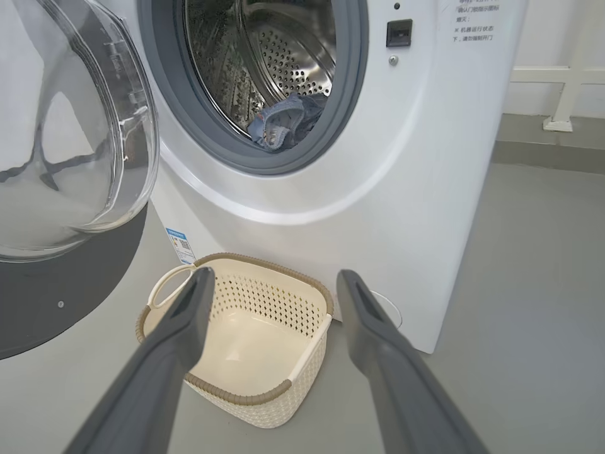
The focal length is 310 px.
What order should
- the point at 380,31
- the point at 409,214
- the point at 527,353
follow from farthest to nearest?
the point at 527,353 → the point at 409,214 → the point at 380,31

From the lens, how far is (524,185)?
84.9 cm

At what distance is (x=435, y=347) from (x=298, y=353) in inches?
8.40

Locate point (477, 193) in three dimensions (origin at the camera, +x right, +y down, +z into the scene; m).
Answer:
(0.165, -0.032, 0.311)

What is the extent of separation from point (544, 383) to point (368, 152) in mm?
400

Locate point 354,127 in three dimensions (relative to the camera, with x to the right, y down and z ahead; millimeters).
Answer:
(56, -109, 345)

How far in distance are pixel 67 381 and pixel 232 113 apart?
1.939 feet

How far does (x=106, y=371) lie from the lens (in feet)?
1.65

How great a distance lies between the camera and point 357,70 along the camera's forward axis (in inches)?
12.11

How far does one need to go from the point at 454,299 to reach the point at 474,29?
451 millimetres

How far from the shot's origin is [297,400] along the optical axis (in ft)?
1.33

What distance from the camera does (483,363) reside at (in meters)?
0.47

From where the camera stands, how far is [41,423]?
1.401 feet

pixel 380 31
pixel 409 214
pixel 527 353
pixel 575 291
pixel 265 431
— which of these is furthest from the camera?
pixel 575 291

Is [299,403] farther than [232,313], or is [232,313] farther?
[232,313]

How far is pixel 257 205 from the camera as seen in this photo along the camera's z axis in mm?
487

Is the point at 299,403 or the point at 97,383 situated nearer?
the point at 299,403

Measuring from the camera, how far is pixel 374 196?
361 millimetres

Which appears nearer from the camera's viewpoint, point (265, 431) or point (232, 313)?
point (265, 431)

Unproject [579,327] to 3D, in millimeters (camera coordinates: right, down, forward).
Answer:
(426, 155, 510)

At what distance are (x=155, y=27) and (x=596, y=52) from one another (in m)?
1.03

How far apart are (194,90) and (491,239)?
65.5cm

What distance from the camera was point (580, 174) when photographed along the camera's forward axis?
860mm
